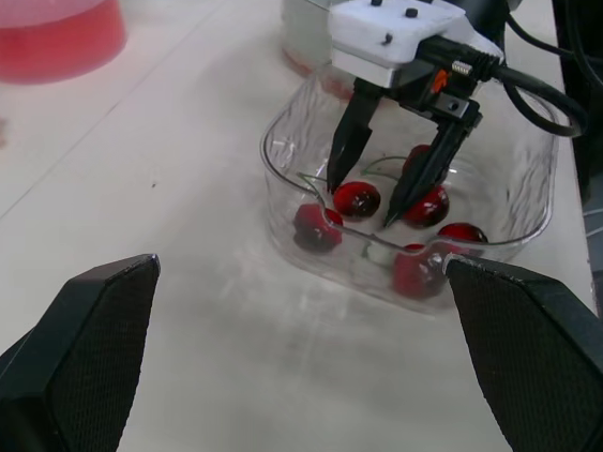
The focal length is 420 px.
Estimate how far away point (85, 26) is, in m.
0.398
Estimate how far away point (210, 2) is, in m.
0.526
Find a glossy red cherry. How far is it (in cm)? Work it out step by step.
Pixel: (357, 198)
Edges: (333, 201), (380, 201)
Apparent size = 380 - 333 = 47 px
Actual size ≈ 3.2 cm
Depth = focal length · actual size / apparent size = 420 · 3.2 / 47 = 28.6 cm
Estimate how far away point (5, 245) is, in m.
0.282
